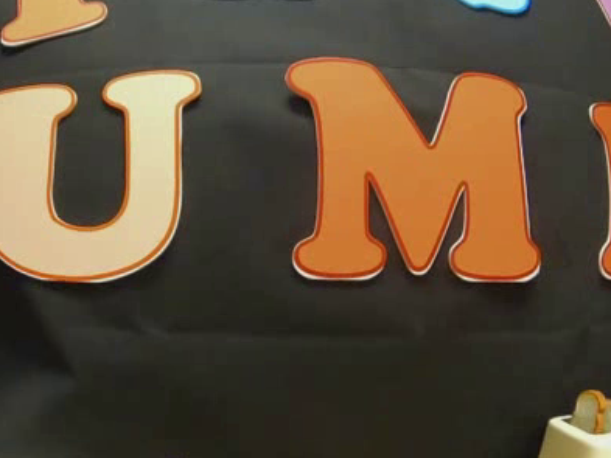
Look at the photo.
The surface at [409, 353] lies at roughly 64 centimetres from the camera.
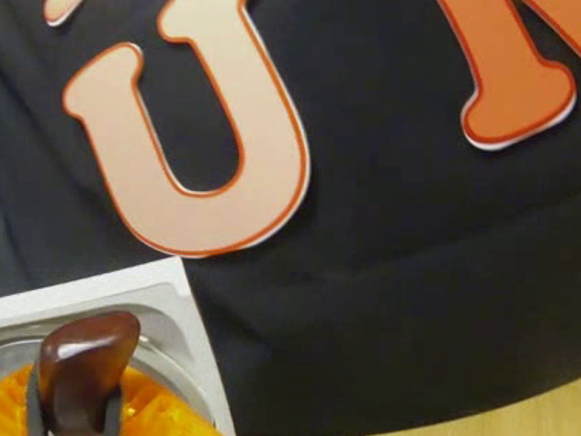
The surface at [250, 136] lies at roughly 43 centimetres from the camera.
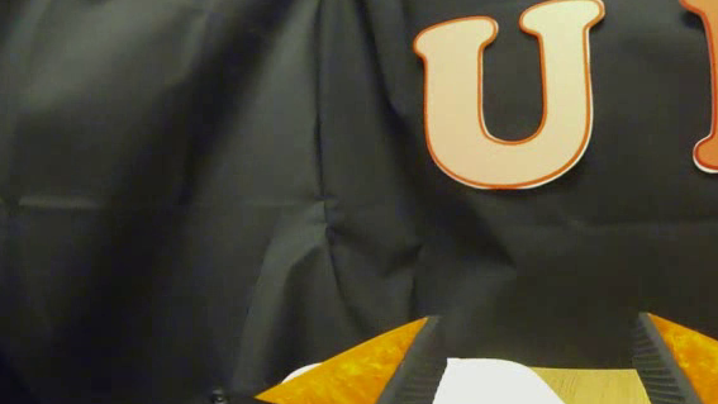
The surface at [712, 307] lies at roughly 42 centimetres from the camera.
